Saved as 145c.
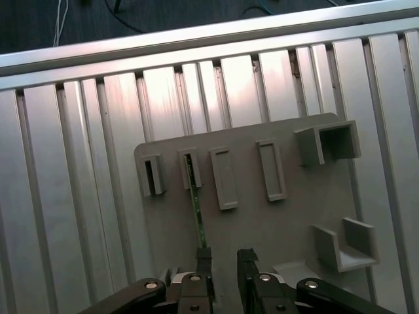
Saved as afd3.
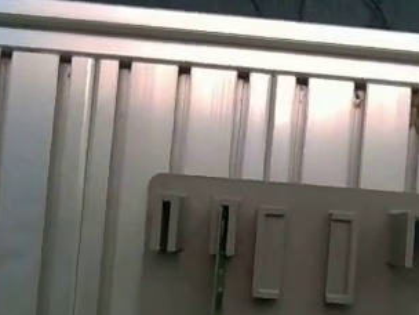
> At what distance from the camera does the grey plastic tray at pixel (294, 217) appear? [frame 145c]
25.6 cm
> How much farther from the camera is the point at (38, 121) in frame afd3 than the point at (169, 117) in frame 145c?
12.3 cm
